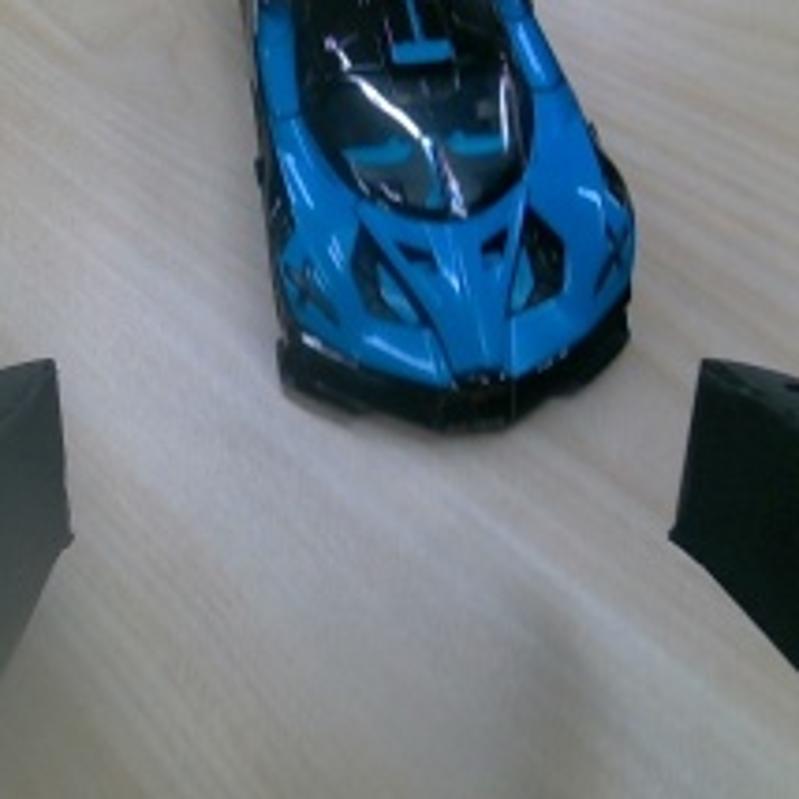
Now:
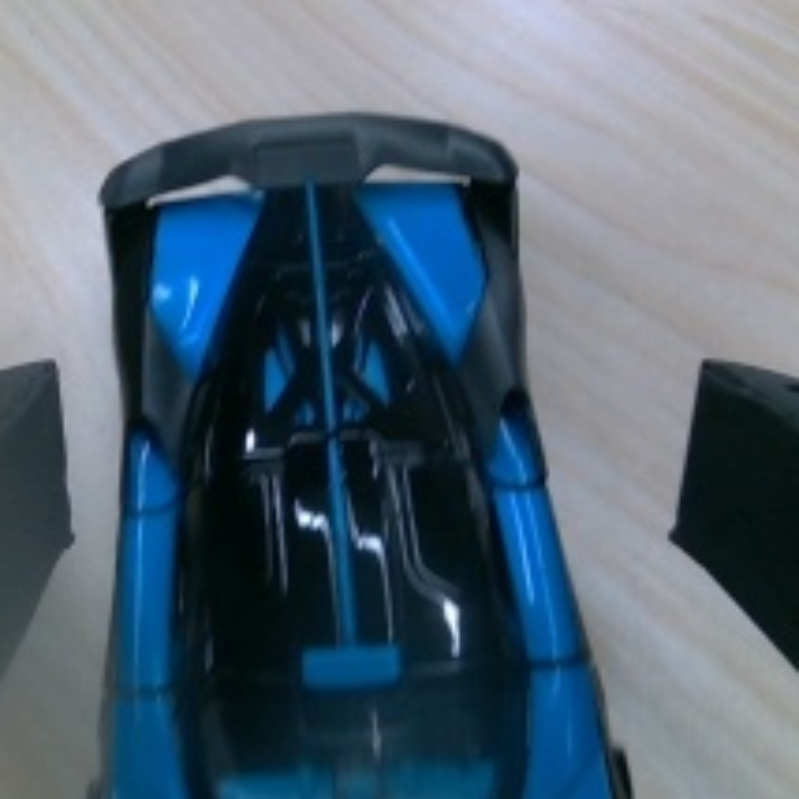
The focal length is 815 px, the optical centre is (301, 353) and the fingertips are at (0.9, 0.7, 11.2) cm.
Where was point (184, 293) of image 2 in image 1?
out of view
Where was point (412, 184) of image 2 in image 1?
out of view
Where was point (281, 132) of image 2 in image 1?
out of view
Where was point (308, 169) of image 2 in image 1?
out of view
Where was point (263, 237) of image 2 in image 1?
out of view
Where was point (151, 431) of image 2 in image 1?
out of view
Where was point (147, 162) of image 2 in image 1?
out of view
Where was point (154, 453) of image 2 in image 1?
[274, 0]
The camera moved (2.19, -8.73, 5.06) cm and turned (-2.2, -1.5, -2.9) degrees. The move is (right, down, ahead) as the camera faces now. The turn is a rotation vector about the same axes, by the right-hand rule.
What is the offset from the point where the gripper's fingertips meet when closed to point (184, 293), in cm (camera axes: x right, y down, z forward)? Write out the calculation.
Match in image 1: out of view, so can't triangulate
Depth by eye ~ 11.9 cm
Right of the camera = (x - centre x) * depth / focal length = (184 - 301) * 11.9 / 815 = -1.7 cm
Down from the camera = (y - centre y) * depth / focal length = (293 - 353) * 11.9 / 815 = -0.9 cm
From the fingertips = (right, down, depth) - fingertips = (-1.7, -0.9, 11.9) - (0.9, 0.7, 11.2) = (-2.6, -1.6, 0.7) cm
Is that point where the fingertips would close? maybe
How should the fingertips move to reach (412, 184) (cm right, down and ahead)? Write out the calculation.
Match in image 1: out of view, so can't triangulate
Depth by eye ~ 12.6 cm
Right of the camera = (x - centre x) * depth / focal length = (412 - 301) * 12.6 / 815 = 1.7 cm
Down from the camera = (y - centre y) * depth / focal length = (184 - 353) * 12.6 / 815 = -2.6 cm
From the fingertips = (right, down, depth) - fingertips = (1.7, -2.6, 12.6) - (0.9, 0.7, 11.2) = (0.8, -3.3, 1.4) cm
Is that point where the fingertips would close? no
